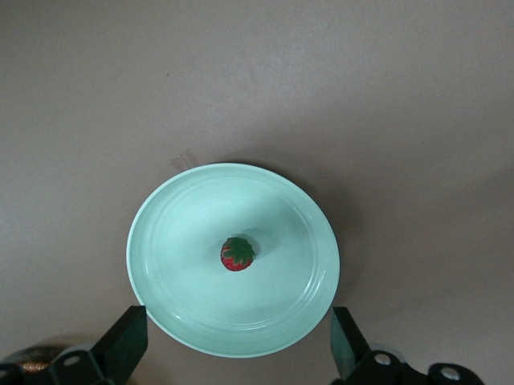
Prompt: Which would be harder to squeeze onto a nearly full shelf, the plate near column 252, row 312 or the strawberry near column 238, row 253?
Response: The plate

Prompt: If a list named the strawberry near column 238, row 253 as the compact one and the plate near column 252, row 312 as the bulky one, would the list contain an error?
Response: No

